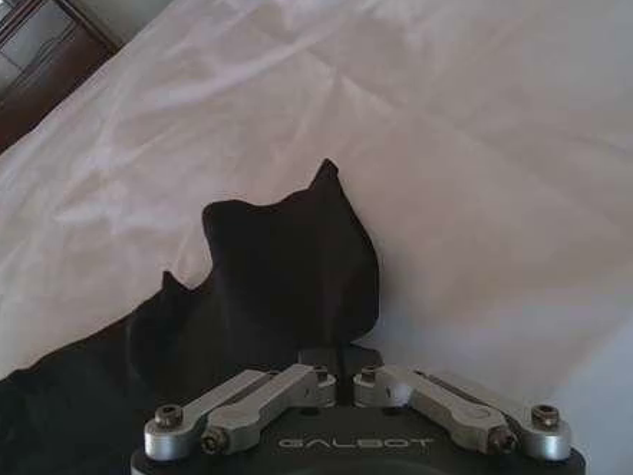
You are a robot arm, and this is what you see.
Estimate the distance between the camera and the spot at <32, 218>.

29.9 inches

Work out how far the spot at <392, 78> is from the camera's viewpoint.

15.0 inches

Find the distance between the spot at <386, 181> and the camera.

11.1 inches

